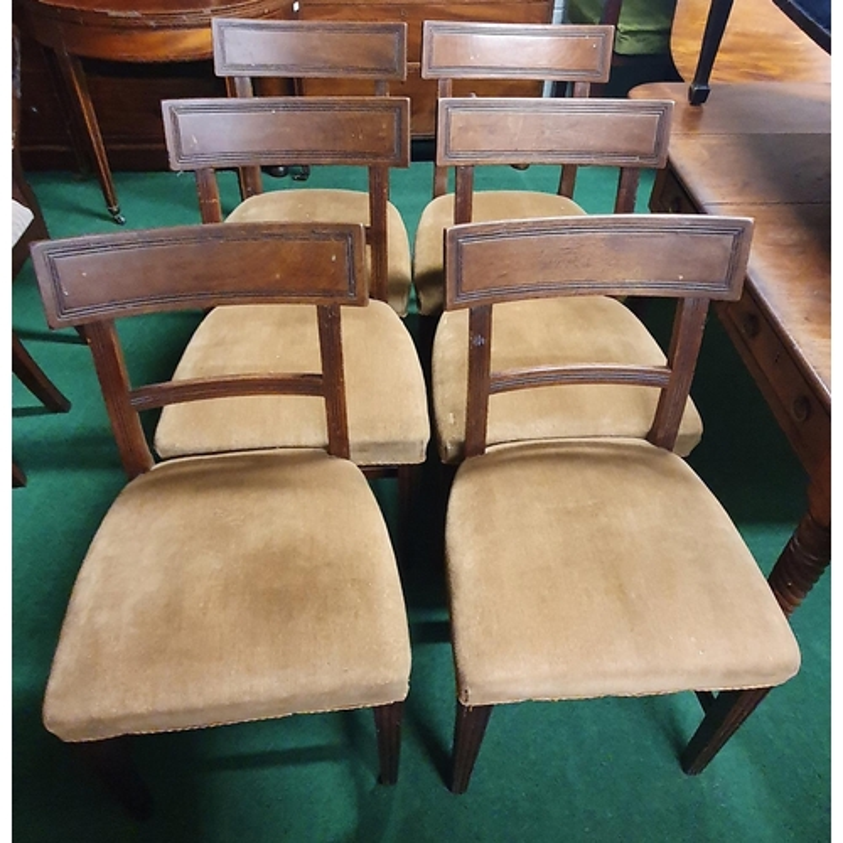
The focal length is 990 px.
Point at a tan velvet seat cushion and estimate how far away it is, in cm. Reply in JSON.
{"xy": [230, 599], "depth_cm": 134.6}
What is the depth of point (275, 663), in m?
1.293
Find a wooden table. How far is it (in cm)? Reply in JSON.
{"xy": [783, 265], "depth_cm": 159.8}
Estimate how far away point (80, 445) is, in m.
2.198
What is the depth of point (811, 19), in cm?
174.7
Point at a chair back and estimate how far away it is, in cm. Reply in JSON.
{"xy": [204, 284], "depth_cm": 138.2}
